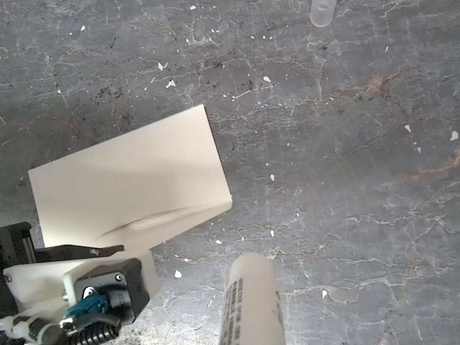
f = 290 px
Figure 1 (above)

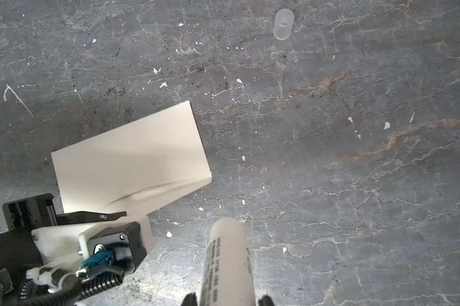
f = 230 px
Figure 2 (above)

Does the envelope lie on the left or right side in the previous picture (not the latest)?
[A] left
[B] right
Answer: [A]
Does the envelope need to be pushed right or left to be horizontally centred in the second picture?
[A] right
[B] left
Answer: [A]
